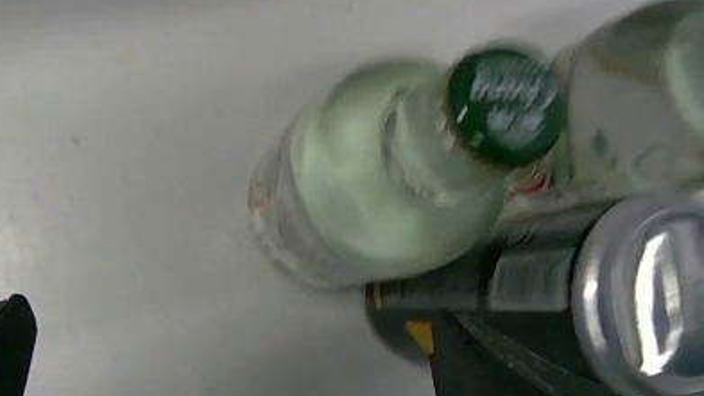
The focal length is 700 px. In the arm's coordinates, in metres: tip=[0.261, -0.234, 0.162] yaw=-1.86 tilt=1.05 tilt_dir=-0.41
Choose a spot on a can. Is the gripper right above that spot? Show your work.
Can: at (636, 294)
Spot straight below the gripper: (172, 335)
Gap right in the picture ≈ 0.098 m
Gap up in the picture ≈ 0.008 m
Picture right, in the arm's axes = (cos(yaw), sin(yaw)) = (cos(-1.86), sin(-1.86)) = (-0.285, -0.958)
Picture up, in the arm's axes = (-sin(yaw), cos(yaw)) = (0.958, -0.285)
Move = gap right × picture right + gap up × picture up = 0.098 × (-0.285, -0.958) + 0.008 × (0.958, -0.285) = (-0.020, -0.096) m
Target = tip + move = (0.261, -0.234) + (-0.020, -0.096) = (0.241, -0.330) m
Length of the move = √((-0.020)² + (-0.096)²) = 0.098 m
Lined up (within 0.02 m)? 0.098 ≥ 0.02, so no
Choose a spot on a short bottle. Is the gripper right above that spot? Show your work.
Short bottle: at (380, 183)
Spot straight below the gripper: (172, 335)
Gap right in the picture ≈ 0.041 m
Gap up in the picture ≈ 0.036 m
Picture right, in the arm's axes = (cos(yaw), sin(yaw)) = (cos(-1.86), sin(-1.86)) = (-0.285, -0.958)
Picture up, in the arm's axes = (-sin(yaw), cos(yaw)) = (0.958, -0.285)
Move = gap right × picture right + gap up × picture up = 0.041 × (-0.285, -0.958) + 0.036 × (0.958, -0.285) = (0.023, -0.050) m
Target = tip + move = (0.261, -0.234) + (0.023, -0.050) = (0.284, -0.284) m
Length of the move = √(0.023² + (-0.050)²) = 0.055 m
Lined up (within 0.02 m)? 0.055 ≥ 0.02, so no
